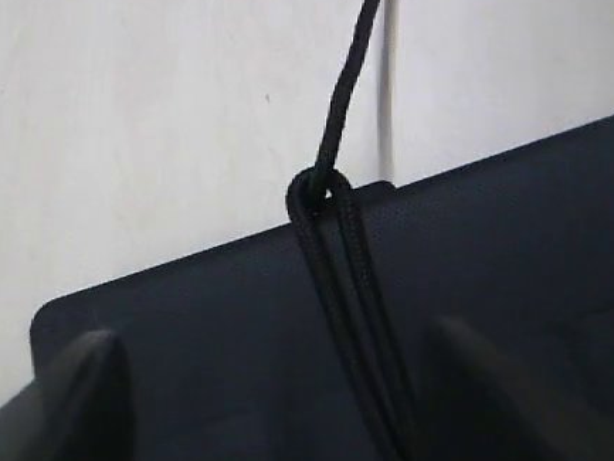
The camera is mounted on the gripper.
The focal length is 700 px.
Could you check which is nearer to the camera, point (267, 409) or point (101, 2)?
Answer:
Between point (267, 409) and point (101, 2), the one more in the foreground is point (267, 409).
hey which is further back, point (548, 368) or point (497, 47)
Answer:
Seen from the camera, of point (548, 368) and point (497, 47) the further one is point (497, 47).
Compute the depth of point (609, 70) in camera coordinates.
Answer:
Point (609, 70) appears at a camera distance of 0.307 meters.
Where along the depth axis is point (265, 294), counting from the camera?
Answer:
Point (265, 294) has a depth from the camera of 0.245 meters.
What depth does the camera see point (116, 214) at?
Answer:
Point (116, 214) has a depth from the camera of 0.344 meters.
